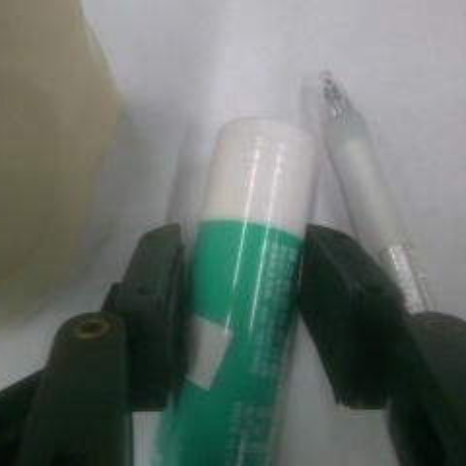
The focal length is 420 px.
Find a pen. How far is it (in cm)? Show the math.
Pixel: (381, 228)
Edges: (348, 202), (387, 187)
Apparent size = √((387 − 348)² + (202 − 187)²) = 42 px
Real size ≈ 1.1 cm
Depth = focal length × real size / apparent size = 420 × 1.1 / 42 = 11.0 cm
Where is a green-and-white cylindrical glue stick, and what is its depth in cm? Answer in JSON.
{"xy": [214, 432], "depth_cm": 7.7}
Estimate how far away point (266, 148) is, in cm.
9.7
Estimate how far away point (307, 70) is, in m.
0.130
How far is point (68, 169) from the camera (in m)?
0.096
